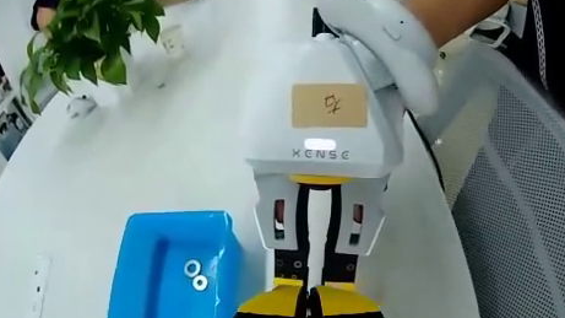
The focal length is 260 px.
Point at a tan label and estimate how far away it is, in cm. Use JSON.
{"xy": [321, 106], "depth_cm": 8.5}
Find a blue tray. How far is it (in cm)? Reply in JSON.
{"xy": [158, 316], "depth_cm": 20.4}
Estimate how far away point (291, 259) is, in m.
0.164
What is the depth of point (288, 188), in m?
0.157
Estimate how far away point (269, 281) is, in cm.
23.4
